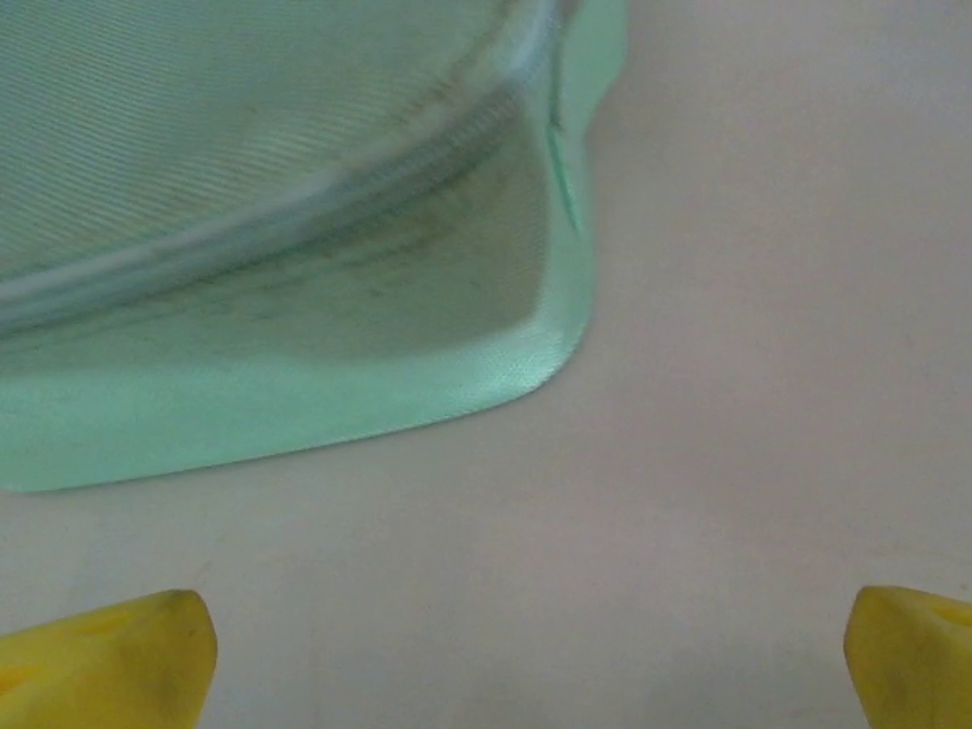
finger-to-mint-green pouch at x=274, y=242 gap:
0.083 m
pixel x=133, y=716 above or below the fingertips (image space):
below
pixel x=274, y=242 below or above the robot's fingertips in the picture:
above
